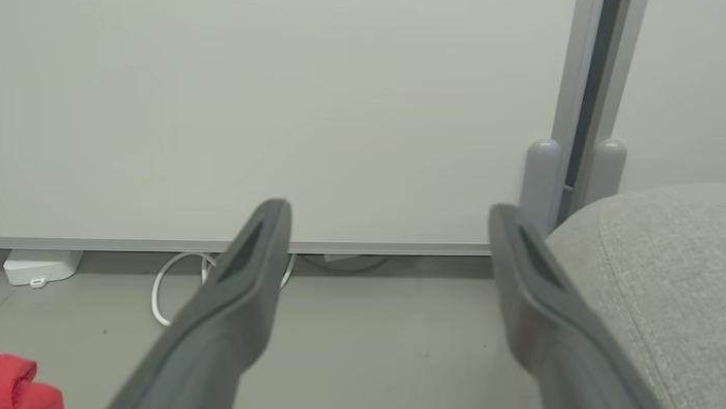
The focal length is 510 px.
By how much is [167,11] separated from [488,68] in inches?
14.10

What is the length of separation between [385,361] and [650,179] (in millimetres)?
409

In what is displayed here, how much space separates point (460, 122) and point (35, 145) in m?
0.534

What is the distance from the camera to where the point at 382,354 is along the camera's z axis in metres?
0.641

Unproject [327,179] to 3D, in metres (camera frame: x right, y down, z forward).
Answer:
(-0.045, -0.032, 0.650)

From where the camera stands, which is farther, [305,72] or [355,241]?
[355,241]

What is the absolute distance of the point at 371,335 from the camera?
668mm

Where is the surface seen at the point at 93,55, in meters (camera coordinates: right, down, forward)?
(-0.307, -0.170, 0.581)

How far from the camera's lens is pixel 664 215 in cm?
28.7

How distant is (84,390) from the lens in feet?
1.997

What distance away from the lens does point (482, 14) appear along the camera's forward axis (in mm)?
527

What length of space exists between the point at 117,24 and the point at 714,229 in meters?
0.590

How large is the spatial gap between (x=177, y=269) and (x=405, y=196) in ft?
1.244

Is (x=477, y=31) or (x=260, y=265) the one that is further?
(x=477, y=31)

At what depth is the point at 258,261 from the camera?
9.2 centimetres

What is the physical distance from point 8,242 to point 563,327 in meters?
0.856

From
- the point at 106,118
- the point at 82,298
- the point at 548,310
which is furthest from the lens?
the point at 82,298

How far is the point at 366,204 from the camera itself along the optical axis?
2.189 feet

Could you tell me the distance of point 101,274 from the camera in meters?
0.785

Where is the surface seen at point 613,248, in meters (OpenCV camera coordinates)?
(0.143, 0.025, 0.279)

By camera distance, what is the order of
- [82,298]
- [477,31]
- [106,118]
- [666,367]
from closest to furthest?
1. [666,367]
2. [477,31]
3. [106,118]
4. [82,298]

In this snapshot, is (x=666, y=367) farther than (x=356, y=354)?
No

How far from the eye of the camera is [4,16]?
22.19 inches
